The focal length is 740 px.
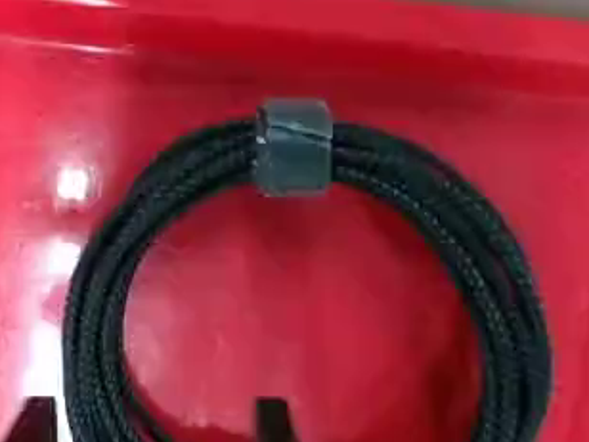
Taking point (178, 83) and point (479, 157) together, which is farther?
point (479, 157)

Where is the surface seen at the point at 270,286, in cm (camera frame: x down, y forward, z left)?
(2.5, 28.5, 1.0)

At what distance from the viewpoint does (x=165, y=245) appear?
277mm

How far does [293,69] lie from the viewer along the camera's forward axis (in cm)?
27.4

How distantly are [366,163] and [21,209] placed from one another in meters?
0.126

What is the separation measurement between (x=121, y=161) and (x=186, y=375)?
8.6cm

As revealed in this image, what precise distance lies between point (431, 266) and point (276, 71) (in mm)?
95

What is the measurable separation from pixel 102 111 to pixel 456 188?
0.128 meters

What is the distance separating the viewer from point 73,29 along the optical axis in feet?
0.816

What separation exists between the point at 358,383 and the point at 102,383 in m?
0.100

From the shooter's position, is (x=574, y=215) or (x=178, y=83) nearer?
(x=178, y=83)

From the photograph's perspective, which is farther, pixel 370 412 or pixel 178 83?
pixel 370 412

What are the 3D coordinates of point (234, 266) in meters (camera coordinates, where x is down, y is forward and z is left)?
(0.017, 0.282, 0.023)

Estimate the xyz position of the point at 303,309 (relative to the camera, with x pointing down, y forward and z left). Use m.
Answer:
(0.033, 0.289, -0.002)

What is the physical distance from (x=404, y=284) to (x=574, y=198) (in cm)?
7.4

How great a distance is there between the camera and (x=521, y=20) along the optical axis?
25.3 centimetres

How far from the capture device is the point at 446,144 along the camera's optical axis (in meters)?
0.288

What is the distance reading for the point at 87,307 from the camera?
253 mm

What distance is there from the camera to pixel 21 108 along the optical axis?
0.851 ft

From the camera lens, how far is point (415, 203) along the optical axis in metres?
0.262

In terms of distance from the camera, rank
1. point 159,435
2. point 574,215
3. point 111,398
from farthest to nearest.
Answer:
1. point 574,215
2. point 159,435
3. point 111,398

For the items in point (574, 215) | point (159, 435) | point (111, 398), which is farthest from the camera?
point (574, 215)

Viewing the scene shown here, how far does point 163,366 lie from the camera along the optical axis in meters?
0.284
